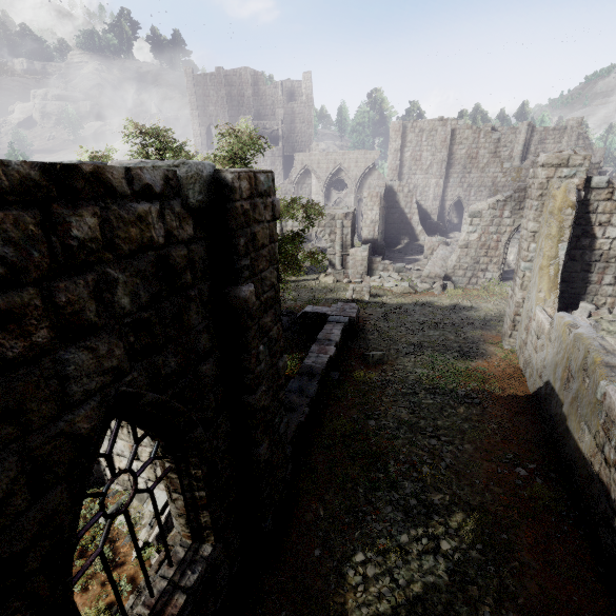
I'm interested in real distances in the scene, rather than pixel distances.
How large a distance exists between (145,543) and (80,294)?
20.0 ft

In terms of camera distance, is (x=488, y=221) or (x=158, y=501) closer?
(x=158, y=501)

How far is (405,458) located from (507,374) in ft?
20.1

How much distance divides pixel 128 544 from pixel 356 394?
7.17 m

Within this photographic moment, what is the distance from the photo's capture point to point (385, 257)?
29469mm

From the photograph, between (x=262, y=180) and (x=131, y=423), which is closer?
(x=131, y=423)

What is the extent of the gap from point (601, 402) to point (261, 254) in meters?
7.09

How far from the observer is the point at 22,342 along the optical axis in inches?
82.8

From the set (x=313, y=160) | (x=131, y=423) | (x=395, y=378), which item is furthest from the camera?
(x=313, y=160)

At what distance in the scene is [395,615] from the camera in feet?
17.2

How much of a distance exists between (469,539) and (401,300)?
15.0m

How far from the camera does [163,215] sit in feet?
10.7

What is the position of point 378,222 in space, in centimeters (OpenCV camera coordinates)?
(565, -684, 2736)

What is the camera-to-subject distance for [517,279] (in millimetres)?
13495

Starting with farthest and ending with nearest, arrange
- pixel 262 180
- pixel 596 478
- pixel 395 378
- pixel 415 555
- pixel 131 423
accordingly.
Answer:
1. pixel 395 378
2. pixel 596 478
3. pixel 415 555
4. pixel 262 180
5. pixel 131 423

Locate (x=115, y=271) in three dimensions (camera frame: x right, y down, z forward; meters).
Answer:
(-1.59, -0.30, 2.76)

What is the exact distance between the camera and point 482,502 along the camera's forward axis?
7173mm

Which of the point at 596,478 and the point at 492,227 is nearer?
the point at 596,478

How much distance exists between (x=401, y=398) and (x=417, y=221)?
24521mm

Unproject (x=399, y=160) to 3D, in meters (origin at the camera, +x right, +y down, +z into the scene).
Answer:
(10.42, -16.79, 39.06)

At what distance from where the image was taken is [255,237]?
14.9 ft

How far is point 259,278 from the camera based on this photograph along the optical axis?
4.76m

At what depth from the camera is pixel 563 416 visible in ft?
27.1
